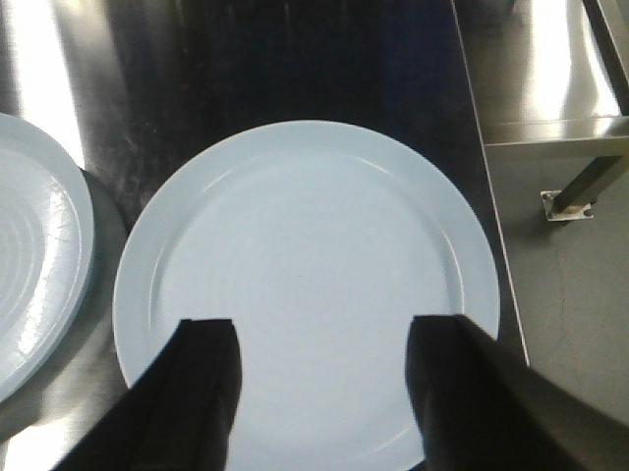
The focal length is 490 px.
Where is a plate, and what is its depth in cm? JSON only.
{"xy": [313, 233], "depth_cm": 26.5}
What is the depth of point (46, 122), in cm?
30.5
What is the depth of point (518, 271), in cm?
108.3
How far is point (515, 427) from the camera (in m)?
0.072
